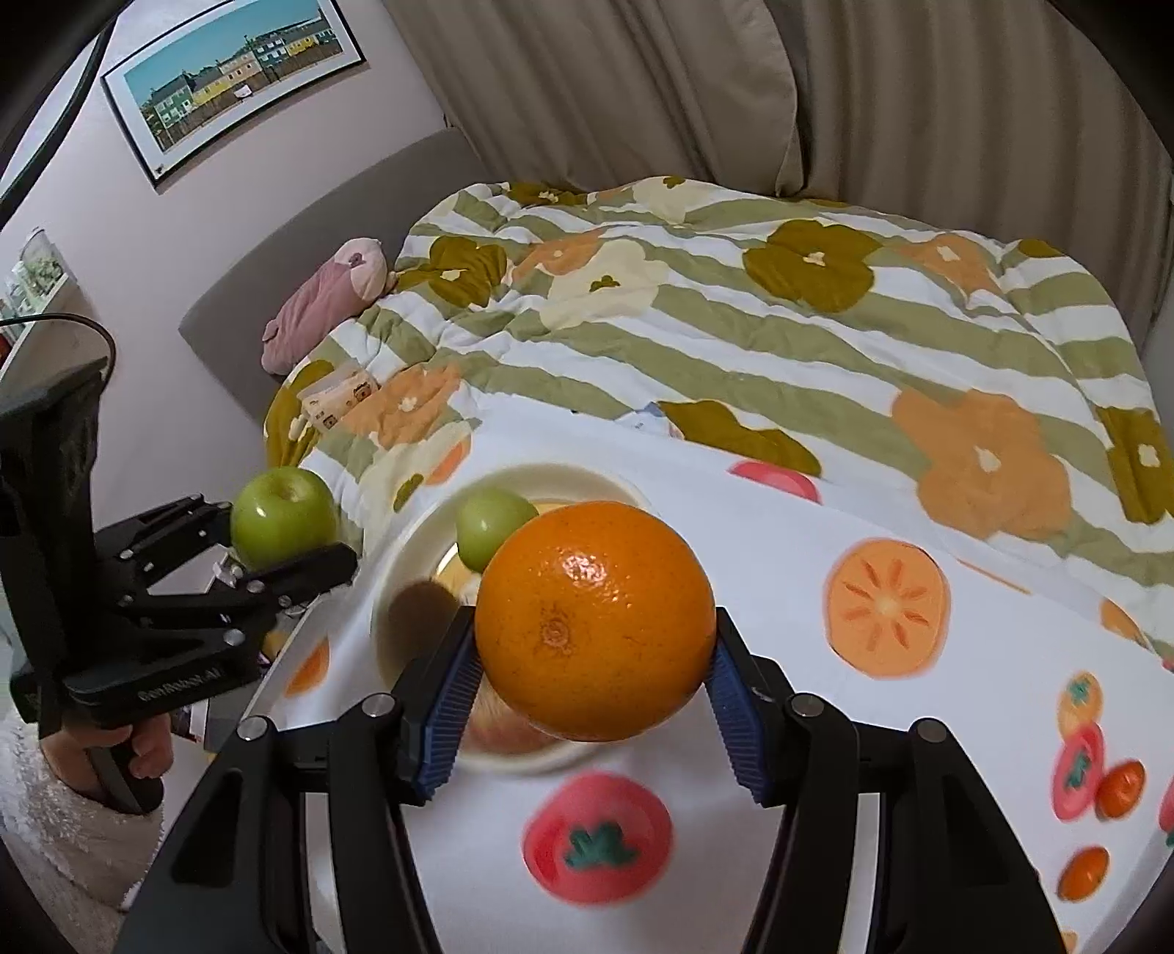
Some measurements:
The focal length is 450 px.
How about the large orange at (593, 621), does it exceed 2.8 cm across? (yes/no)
yes

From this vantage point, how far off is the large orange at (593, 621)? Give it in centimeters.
8.6 cm

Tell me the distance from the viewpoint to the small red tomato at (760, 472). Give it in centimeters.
29.9 cm

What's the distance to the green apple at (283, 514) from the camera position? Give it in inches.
6.2 in

